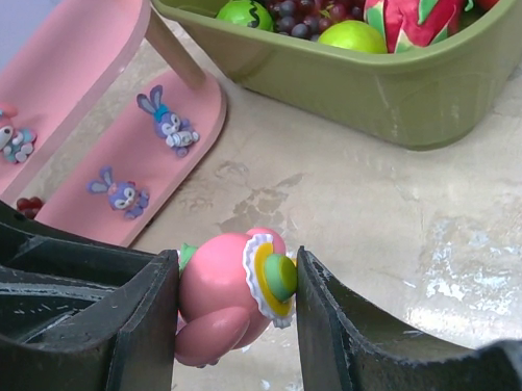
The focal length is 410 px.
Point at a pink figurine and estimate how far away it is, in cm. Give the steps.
Location: (239, 281)
Edge pixels: (234, 348), (240, 233)
Span in the image = sqrt((240 - 234)**2 + (348 - 233)**2) = 115 px
Physical span ~ 3.8 cm
Depth = focal length * physical span / span in the image = 410 * 3.8 / 115 = 13.5 cm
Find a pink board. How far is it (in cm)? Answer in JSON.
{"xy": [140, 157], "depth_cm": 56.7}
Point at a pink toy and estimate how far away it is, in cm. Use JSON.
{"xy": [415, 1], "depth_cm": 36.8}
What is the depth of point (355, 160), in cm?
45.0
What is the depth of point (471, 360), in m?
0.04
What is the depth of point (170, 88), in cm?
59.6
